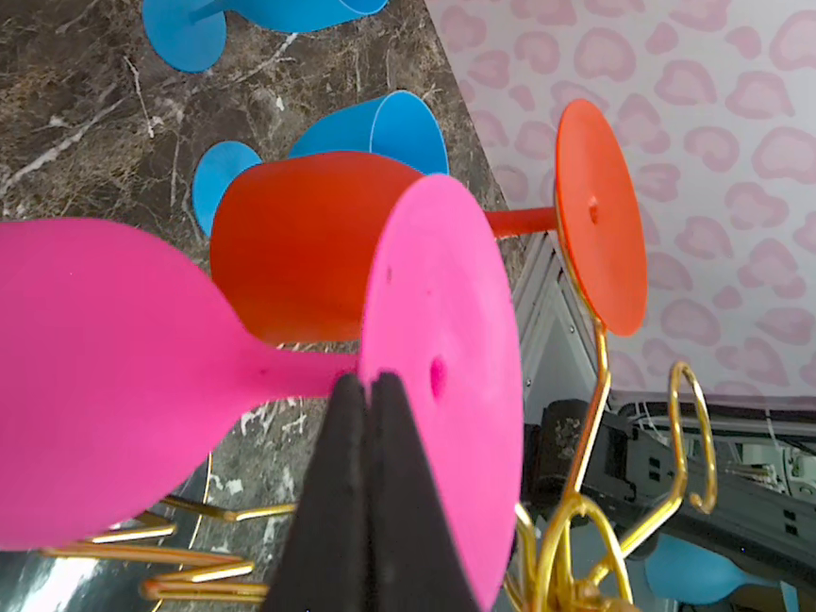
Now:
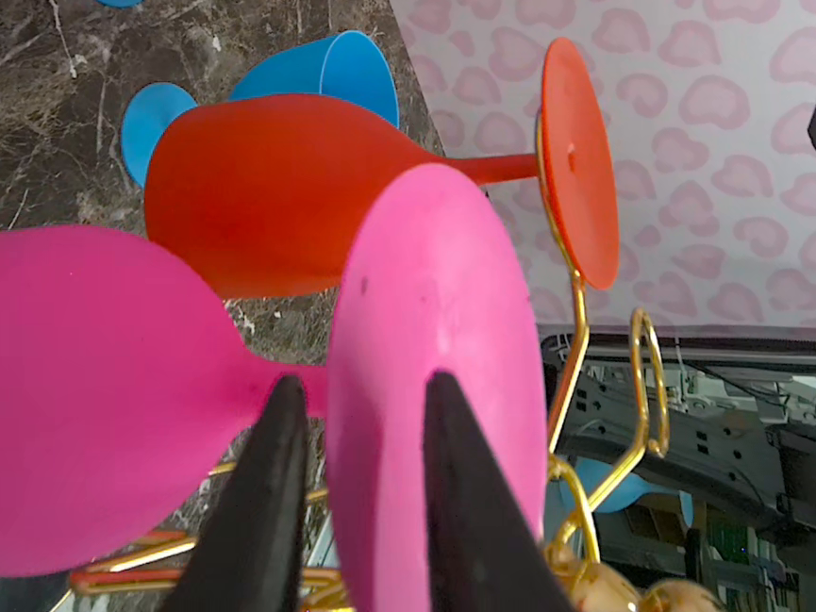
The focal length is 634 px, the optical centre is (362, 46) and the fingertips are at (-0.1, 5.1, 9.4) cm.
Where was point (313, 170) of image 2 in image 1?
[356, 222]
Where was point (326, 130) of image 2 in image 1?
[370, 185]
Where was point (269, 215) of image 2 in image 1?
[315, 263]
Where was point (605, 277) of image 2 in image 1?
[629, 325]
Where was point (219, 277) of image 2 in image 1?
[272, 322]
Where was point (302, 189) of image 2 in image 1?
[346, 239]
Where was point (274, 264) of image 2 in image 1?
[320, 309]
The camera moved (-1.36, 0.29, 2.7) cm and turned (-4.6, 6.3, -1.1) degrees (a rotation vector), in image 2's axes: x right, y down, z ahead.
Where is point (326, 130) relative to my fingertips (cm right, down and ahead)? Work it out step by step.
In image 1: (370, 185)
Lens distortion: small
Corrected for the turn = (370, 185) rotated by (4.6, -6.3, 1.1) degrees = (298, 132)
Disparity in x = 298 - 326 = -28 px
Pixels from centre = 298 - 362 = -64 px
Depth = (focal length * move right - pixels from centre * move ahead) / disparity = (634 * (-1.36) - (-64) * 2.7) / (-28) = (-862.24 - (-172.8)) / (-28) = -689.44 / (-28) = 24.6 cm
Right of the camera ~ -1.4 cm
Down from the camera ~ 3.0 cm
Offset = (right, down, depth) - fingertips = (-1.4, 3.0, 24.6) - (-0.1, 5.1, 9.4) = (-1.3, -2.1, 15.2) cm
Between the fingers? no
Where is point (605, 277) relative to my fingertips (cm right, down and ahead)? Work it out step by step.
In image 1: (629, 325)
Lens distortion: small
Corrected for the turn = (629, 325) rotated by (4.6, -6.3, 1.1) degrees = (539, 261)
Disparity in x = 539 - 605 = -66 px
Pixels from centre = 539 - 362 = 177 px
Depth = (focal length * move right - pixels from centre * move ahead) / disparity = (634 * (-1.36) - 177 * 2.7) / (-66) = (-862.24 - 477.9) / (-66) = -1340.14 / (-66) = 20.3 cm
Right of the camera ~ 7.8 cm
Down from the camera ~ 6.9 cm
Offset = (right, down, depth) - fingertips = (7.8, 6.9, 20.3) - (-0.1, 5.1, 9.4) = (7.9, 1.8, 10.9) cm
Between the fingers? no
